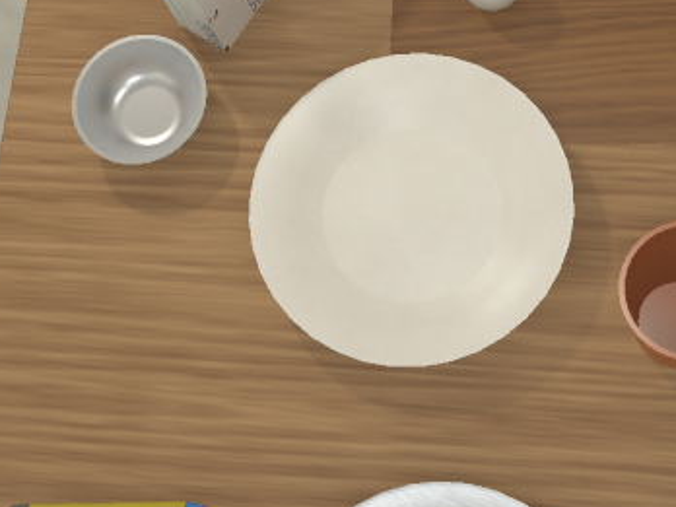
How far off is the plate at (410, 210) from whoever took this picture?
about 869 mm

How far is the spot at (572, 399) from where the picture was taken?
about 830 mm

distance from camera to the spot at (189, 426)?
about 861 mm

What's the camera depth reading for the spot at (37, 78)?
about 936 mm

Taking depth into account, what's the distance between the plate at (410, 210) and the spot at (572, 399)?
about 150 mm

